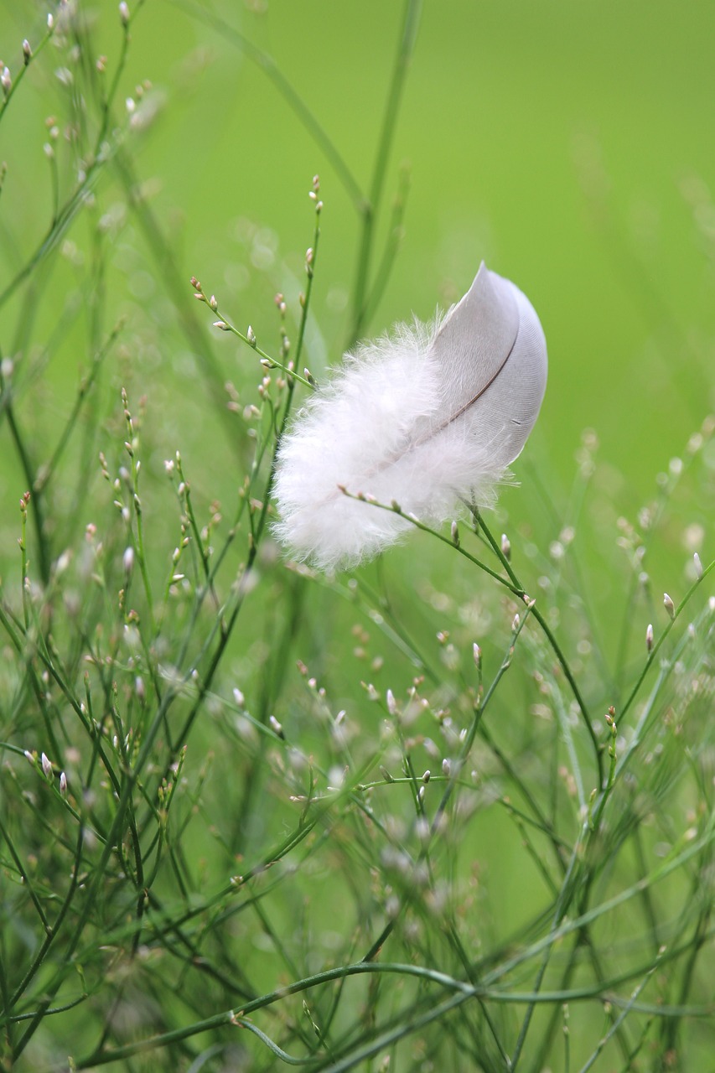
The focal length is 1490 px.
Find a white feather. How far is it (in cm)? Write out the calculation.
Location: (413, 427)
Edge pixels: (285, 543), (536, 315)
Size in pixels = √((536 - 285)² + (543 - 315)²) = 339 px
Physical size ≈ 5.0 cm
Depth = focal length · physical size / size in pixels = 1490 · 5.0 / 339 = 22.0 cm
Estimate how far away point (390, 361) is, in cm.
22.4
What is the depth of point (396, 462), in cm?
22.2
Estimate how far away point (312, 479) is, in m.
0.22
